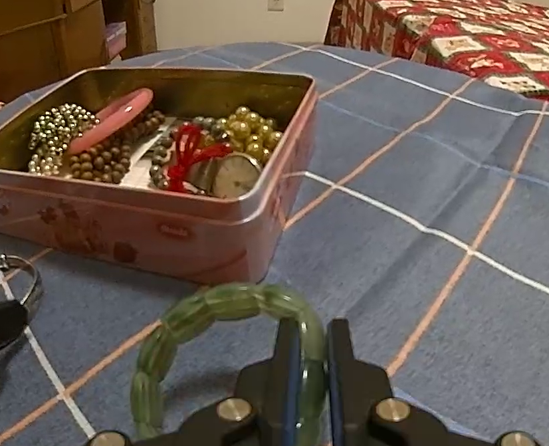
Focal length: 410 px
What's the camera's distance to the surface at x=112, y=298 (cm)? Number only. 17.9
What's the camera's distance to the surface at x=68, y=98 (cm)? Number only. 29.2
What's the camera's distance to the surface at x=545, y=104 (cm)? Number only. 28.6
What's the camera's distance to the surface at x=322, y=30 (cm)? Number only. 214.2
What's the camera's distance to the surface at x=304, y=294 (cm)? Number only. 18.0
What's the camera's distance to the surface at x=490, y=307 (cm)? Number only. 16.5
